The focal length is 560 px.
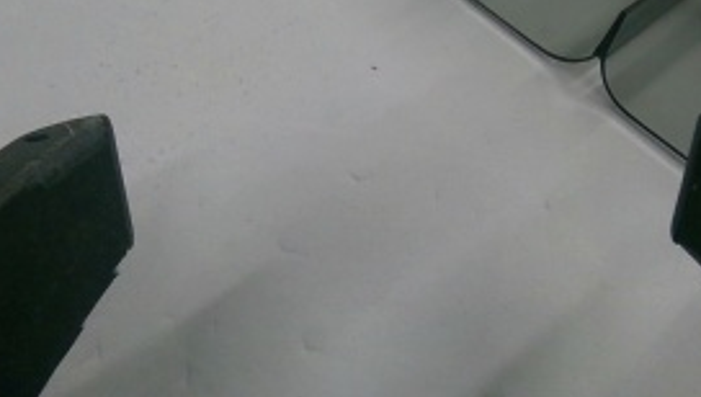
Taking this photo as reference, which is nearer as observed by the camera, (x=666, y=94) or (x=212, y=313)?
(x=212, y=313)

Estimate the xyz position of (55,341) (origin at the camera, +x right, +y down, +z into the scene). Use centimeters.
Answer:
(-3.2, 1.5, 6.2)

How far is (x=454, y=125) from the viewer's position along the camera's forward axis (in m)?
0.139

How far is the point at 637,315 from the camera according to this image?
0.382 ft

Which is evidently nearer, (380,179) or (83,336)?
(83,336)

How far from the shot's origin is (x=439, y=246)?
12.1 centimetres

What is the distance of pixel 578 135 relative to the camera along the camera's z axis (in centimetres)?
14.1

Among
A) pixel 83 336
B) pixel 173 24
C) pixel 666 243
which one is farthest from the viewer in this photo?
pixel 173 24

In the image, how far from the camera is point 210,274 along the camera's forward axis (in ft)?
0.371

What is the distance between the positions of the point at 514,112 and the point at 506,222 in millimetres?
34

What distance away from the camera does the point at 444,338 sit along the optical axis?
11.0 cm

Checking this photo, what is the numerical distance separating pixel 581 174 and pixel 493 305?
0.043 metres

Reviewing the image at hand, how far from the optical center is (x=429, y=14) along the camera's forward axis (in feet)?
0.525

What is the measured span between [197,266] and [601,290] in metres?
0.085

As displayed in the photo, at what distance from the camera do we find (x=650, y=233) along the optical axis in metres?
0.127

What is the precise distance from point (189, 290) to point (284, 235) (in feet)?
0.071

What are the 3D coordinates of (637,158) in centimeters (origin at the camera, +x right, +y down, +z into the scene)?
(7.3, -1.0, 13.8)

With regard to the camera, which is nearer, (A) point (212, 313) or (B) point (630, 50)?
(A) point (212, 313)

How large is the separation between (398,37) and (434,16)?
15 millimetres

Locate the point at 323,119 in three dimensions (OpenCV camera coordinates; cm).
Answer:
(-0.6, -1.9, 13.6)

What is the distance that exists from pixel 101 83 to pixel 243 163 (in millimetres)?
42

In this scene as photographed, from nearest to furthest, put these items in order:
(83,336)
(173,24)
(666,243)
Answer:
1. (83,336)
2. (666,243)
3. (173,24)

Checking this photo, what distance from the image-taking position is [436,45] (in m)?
0.154
